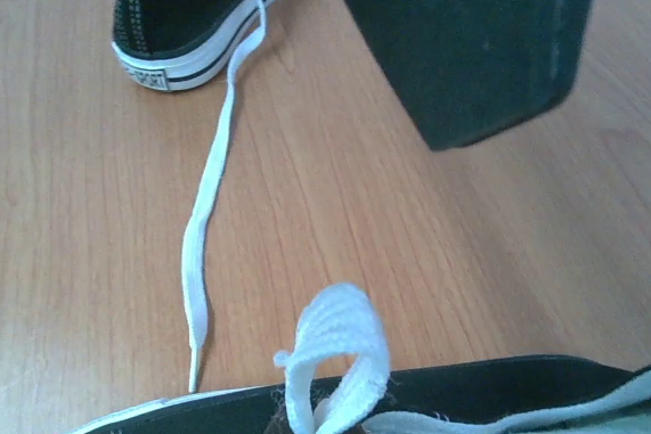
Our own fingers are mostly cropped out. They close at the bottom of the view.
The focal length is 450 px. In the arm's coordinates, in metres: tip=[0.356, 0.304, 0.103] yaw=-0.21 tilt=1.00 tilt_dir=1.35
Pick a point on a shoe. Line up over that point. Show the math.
Shoe: at (175, 40)
Spot straight below the gripper: (313, 425)
Gap right in the picture ≈ -0.080 m
Gap up in the picture ≈ 0.223 m
Picture right, in the arm's axes = (cos(yaw), sin(yaw)) = (cos(-0.21), sin(-0.21)) = (0.978, -0.208)
Picture up, in the arm's axes = (-sin(yaw), cos(yaw)) = (0.208, 0.978)
Move = gap right × picture right + gap up × picture up = -0.080 × (0.978, -0.208) + 0.223 × (0.208, 0.978) = (-0.032, 0.235) m
Goal = tip + move = (0.356, 0.304) + (-0.032, 0.235) = (0.324, 0.539) m
Length of the move = √((-0.032)² + 0.235²) = 0.237 m
Lined up before the move (within 0.02 m)? 0.237 ≥ 0.02, so no
